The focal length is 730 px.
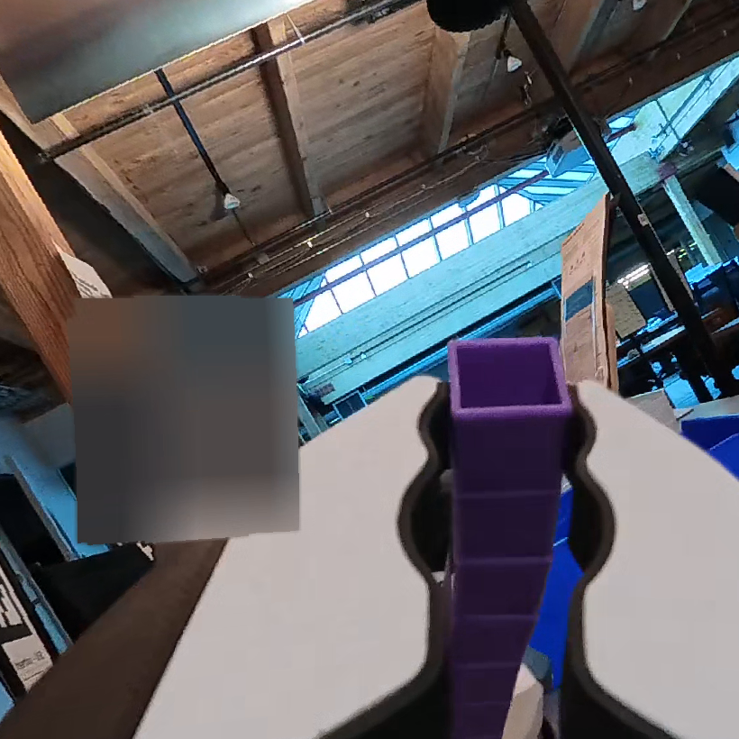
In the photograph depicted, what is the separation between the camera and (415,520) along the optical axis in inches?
3.78

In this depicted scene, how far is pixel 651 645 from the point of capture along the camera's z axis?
0.070m

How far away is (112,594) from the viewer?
132.7cm

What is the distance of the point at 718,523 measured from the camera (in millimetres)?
86

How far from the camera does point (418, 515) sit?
0.097m
